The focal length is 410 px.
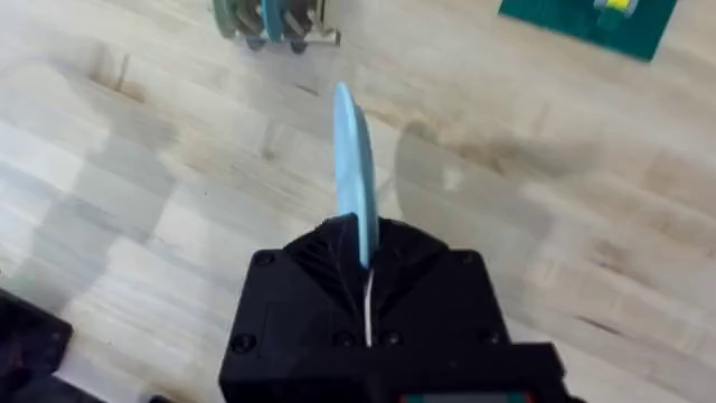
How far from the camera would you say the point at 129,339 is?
500mm

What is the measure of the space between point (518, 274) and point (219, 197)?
0.347 m

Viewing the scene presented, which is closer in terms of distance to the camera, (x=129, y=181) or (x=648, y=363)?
(x=648, y=363)

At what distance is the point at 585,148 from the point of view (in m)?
0.426

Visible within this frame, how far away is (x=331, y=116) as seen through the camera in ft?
1.489

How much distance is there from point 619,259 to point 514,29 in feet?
0.868

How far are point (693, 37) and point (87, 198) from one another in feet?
2.250

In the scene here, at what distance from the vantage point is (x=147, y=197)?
486 mm

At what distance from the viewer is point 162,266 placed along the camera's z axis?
0.490 meters

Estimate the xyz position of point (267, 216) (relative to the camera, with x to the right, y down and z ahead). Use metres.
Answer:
(-0.109, 0.024, 0.471)

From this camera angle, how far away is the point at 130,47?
1.562ft

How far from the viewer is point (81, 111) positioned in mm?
488

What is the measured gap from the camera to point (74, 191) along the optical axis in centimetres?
49.6

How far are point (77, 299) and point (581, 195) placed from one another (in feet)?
1.970

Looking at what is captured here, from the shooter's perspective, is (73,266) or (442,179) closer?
(442,179)

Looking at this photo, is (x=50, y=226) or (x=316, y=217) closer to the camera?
(x=316, y=217)

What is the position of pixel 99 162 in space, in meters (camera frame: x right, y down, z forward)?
(-0.316, -0.039, 0.490)

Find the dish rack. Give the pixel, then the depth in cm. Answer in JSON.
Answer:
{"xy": [274, 20], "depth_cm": 36.9}
